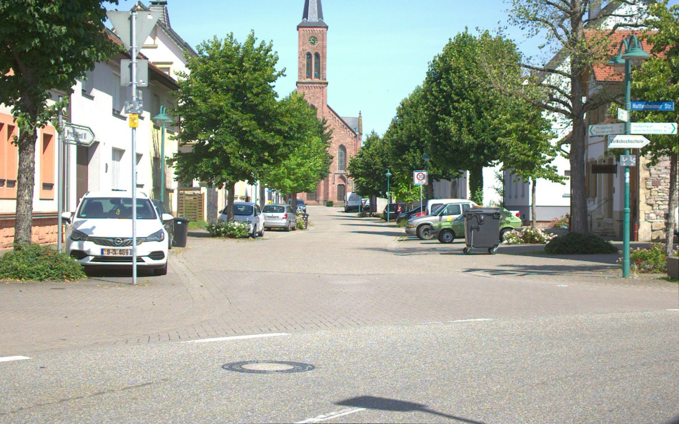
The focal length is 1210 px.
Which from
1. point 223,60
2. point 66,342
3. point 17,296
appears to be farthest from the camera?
point 223,60

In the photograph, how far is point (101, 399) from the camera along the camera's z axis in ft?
28.5

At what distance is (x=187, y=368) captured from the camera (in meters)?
10.1

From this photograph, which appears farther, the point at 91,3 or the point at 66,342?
the point at 91,3

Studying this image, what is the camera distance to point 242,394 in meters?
8.76

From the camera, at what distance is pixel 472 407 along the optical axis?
27.9ft

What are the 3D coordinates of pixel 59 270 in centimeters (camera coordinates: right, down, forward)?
(-440, 98, 1918)

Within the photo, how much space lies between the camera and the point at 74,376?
9568 millimetres

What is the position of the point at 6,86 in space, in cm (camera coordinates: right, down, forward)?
(-534, -196, 1959)

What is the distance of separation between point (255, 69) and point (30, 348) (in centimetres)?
4044

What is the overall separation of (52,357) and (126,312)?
400 centimetres

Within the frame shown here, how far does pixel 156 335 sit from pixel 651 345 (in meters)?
5.02

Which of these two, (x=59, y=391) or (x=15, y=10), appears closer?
(x=59, y=391)

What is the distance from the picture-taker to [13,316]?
14.0 m

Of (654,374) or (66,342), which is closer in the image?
(654,374)

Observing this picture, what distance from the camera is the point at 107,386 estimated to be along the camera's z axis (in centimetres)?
915

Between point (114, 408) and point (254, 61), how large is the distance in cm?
4334

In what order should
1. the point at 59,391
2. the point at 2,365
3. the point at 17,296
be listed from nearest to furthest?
the point at 59,391 → the point at 2,365 → the point at 17,296

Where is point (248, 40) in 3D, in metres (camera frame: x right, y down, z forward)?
(-3.81, -7.15, 52.03)

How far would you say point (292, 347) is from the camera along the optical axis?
11386 millimetres

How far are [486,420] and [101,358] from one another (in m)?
3.96

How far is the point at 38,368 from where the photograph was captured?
989 cm

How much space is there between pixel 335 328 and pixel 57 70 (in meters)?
8.63
